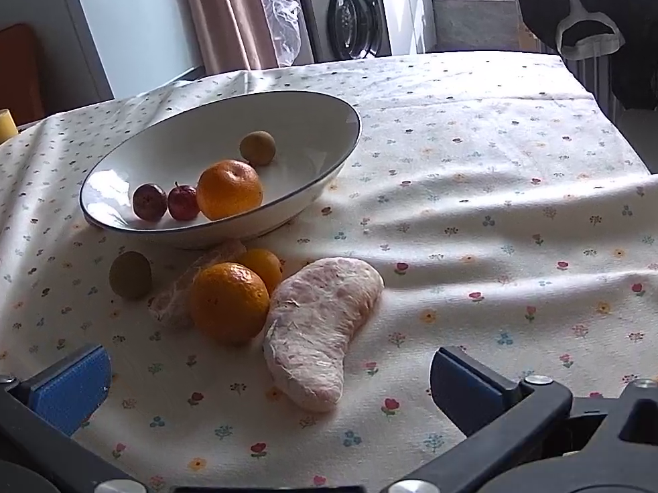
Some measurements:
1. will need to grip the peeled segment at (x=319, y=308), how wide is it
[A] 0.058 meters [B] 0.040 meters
[B]
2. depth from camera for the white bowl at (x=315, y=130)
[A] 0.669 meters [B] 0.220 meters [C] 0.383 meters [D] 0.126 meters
[C]
